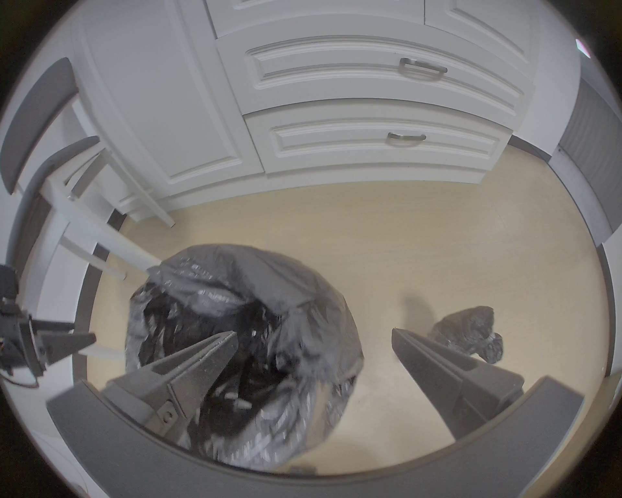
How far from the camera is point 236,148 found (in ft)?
1.273

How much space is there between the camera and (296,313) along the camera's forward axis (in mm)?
115

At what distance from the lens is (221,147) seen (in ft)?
1.235

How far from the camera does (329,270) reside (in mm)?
388

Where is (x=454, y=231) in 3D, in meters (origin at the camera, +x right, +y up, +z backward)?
(0.411, 0.049, -0.389)

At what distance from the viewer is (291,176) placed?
1.622ft

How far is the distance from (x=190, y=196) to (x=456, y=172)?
0.969 m

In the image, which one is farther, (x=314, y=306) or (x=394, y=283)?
(x=394, y=283)

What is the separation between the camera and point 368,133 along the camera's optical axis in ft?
1.175

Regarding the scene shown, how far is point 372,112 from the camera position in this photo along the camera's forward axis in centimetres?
30.9

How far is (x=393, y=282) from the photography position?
0.354 metres

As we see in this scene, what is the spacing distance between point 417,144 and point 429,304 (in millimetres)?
416

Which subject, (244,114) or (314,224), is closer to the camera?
(244,114)

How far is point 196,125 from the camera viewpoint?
309mm

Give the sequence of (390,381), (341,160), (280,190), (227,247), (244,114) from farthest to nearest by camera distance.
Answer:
1. (280,190)
2. (341,160)
3. (244,114)
4. (390,381)
5. (227,247)

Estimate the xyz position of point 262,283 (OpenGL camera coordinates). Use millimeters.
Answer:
(-39, -27, -132)

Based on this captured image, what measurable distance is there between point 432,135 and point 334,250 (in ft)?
1.370

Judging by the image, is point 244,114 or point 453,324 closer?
point 453,324

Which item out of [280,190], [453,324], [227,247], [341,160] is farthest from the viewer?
[280,190]

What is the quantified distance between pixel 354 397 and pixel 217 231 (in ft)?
1.870

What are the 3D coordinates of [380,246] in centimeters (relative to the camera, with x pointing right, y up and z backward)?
(17.4, 0.6, -40.0)

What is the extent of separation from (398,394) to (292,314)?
1.078ft

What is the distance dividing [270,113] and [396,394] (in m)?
0.652
